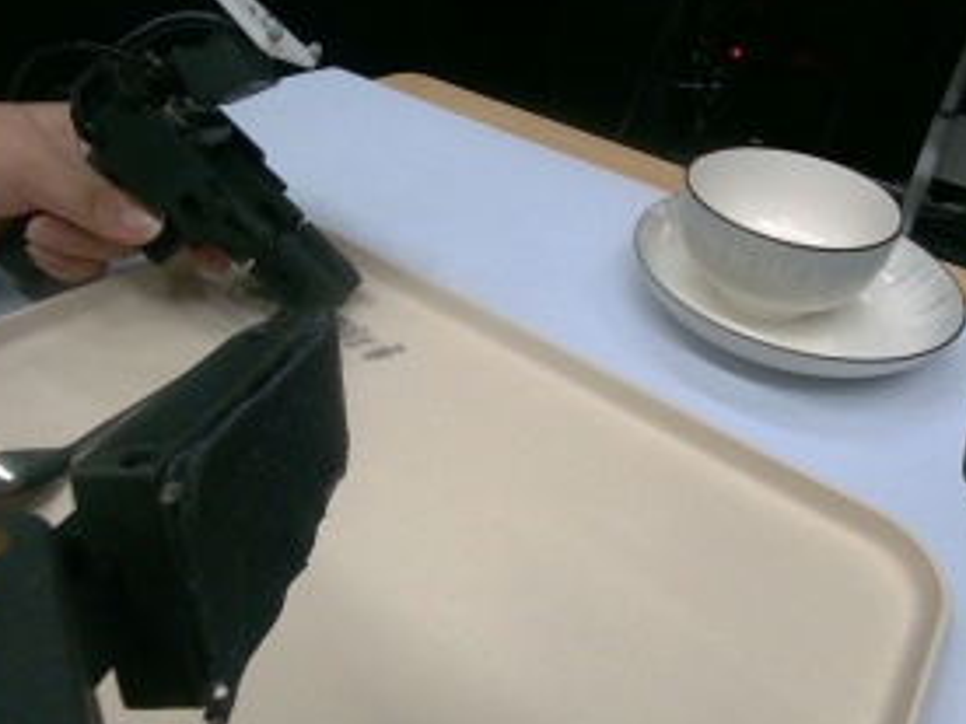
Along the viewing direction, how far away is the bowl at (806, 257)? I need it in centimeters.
approx. 34.9 centimeters
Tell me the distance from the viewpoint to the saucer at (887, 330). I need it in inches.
approx. 15.7 inches
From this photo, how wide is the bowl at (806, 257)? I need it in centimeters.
approx. 10.8 centimeters
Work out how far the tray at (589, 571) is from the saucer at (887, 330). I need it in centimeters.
approx. 22.2 centimeters
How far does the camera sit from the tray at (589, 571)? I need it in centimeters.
approx. 26.7 centimeters
